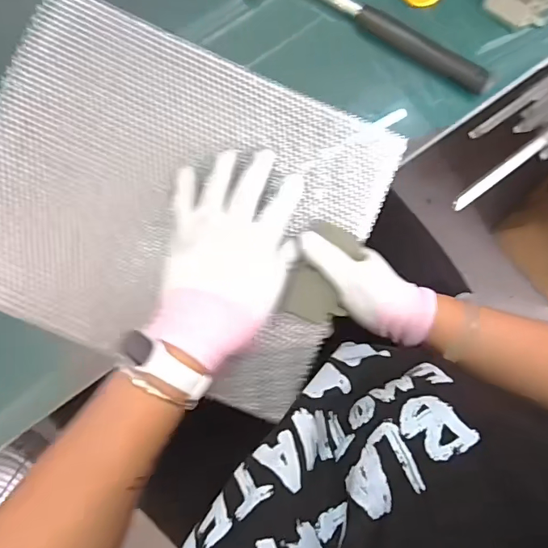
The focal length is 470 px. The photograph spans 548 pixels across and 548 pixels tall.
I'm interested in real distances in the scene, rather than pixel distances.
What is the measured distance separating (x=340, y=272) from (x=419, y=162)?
2.629 feet

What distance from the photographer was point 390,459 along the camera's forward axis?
0.260 m

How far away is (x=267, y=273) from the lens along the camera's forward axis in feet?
1.241

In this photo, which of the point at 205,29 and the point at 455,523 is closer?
the point at 455,523

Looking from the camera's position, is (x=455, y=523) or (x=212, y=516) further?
(x=212, y=516)

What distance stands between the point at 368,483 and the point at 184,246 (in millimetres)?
224

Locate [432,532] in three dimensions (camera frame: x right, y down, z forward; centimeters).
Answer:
(8.0, 12.9, 23.1)

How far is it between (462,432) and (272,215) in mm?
224

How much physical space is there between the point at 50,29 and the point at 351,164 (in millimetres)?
280

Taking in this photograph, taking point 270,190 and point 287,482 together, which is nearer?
point 287,482

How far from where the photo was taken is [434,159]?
106.8cm

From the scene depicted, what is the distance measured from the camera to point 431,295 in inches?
15.74

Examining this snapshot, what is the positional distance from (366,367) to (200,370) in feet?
0.404

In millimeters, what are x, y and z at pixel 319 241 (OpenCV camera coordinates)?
(39, -28, 390)

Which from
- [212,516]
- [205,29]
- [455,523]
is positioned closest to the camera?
[455,523]

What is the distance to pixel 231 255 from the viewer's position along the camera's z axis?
0.382m

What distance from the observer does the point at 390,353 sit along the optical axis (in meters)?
0.355

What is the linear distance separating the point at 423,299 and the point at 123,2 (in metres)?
1.172

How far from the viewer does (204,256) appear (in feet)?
1.254

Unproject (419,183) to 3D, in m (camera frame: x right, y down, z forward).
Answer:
(0.361, -0.223, 1.109)

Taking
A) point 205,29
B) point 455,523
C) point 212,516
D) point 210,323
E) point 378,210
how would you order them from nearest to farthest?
1. point 455,523
2. point 212,516
3. point 210,323
4. point 378,210
5. point 205,29

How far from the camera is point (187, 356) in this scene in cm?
35.1

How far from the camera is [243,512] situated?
0.263m
